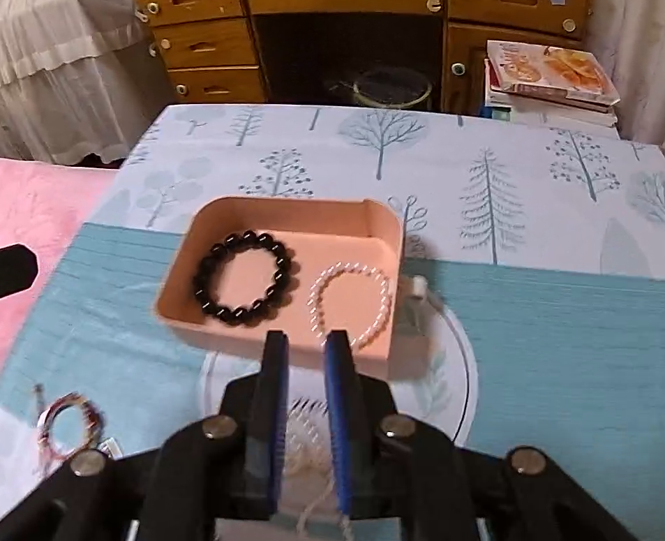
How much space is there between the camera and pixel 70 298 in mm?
373

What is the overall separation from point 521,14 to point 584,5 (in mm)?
157

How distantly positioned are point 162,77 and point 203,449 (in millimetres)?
1481

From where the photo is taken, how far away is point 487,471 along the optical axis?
71mm

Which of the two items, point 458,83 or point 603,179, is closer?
point 603,179

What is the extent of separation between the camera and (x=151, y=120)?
1.28m

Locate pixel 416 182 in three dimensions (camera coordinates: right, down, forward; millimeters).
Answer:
(82, -84, 405)

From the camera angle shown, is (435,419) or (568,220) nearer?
(435,419)

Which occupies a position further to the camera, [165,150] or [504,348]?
[165,150]

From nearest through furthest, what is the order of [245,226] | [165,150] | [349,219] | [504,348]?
[504,348], [349,219], [245,226], [165,150]

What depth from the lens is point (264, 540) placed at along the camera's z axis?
24.4 centimetres

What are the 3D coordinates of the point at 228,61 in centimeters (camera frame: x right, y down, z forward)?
(-29.0, -59.0, 107.8)

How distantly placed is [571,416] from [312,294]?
0.23m

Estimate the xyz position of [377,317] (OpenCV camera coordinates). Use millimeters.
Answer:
(34, 36, 327)

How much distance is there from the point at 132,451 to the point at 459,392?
0.25m

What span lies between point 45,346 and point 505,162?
1.638ft

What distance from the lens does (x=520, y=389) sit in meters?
0.28

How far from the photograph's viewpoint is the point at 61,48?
1003 millimetres

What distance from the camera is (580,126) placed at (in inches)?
26.11

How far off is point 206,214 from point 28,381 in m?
0.24

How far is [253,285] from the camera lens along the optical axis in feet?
1.17

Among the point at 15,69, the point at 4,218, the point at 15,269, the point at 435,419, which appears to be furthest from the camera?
the point at 15,69

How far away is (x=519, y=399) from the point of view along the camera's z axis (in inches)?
10.99
